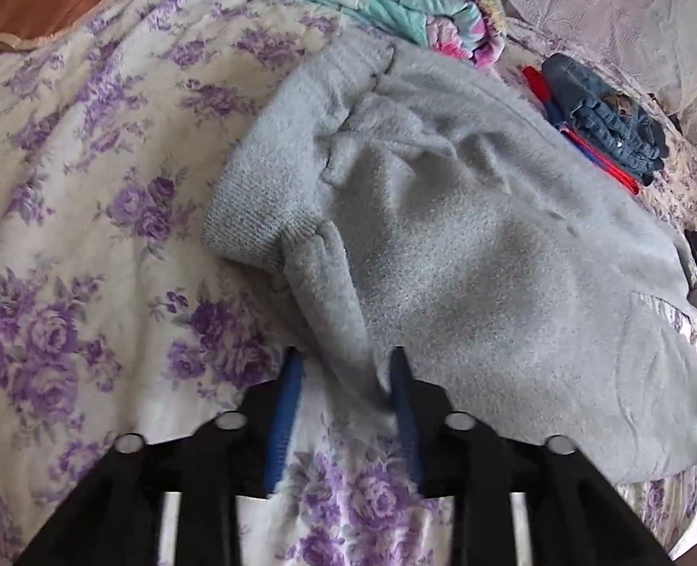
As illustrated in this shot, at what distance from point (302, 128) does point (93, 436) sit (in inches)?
6.33

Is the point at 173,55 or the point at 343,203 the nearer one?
the point at 343,203

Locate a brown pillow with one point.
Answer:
(26, 5)

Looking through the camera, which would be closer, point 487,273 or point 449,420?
point 449,420

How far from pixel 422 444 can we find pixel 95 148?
21.3 centimetres

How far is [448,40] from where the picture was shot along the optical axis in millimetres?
302

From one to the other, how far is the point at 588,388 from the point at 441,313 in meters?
0.125

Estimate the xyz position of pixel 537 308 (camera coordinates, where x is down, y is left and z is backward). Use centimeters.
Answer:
(1.3, -9.6, -15.5)

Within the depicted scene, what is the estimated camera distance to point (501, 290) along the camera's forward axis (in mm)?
151

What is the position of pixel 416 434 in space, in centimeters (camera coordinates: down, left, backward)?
(3.7, -1.6, -7.6)

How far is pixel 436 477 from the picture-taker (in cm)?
6.4

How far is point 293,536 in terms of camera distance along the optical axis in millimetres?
100

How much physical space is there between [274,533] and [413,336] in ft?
0.316

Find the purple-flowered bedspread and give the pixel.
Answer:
[26, 220]

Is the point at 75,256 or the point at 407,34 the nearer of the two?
the point at 75,256

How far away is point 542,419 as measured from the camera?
143 mm

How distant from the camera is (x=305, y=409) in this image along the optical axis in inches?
4.98

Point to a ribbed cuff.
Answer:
(258,198)

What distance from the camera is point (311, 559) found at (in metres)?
0.097

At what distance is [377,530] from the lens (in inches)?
4.35
